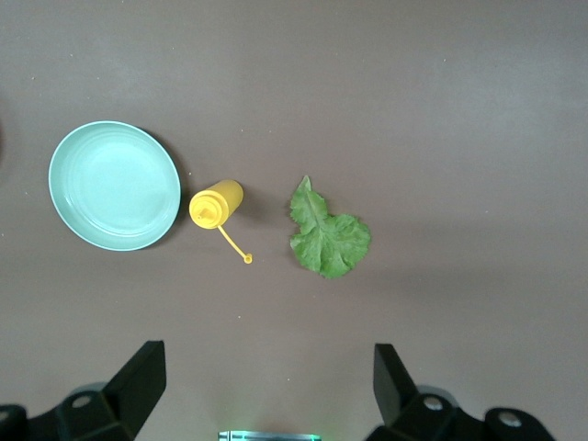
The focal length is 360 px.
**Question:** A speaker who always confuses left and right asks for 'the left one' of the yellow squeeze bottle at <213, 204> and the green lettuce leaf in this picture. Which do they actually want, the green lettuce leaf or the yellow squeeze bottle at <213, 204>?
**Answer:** The green lettuce leaf

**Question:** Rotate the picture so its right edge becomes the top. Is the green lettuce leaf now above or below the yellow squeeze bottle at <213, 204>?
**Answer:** Above

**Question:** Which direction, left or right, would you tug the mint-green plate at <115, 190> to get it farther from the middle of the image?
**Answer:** Left

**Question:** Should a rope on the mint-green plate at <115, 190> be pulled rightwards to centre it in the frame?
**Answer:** Yes

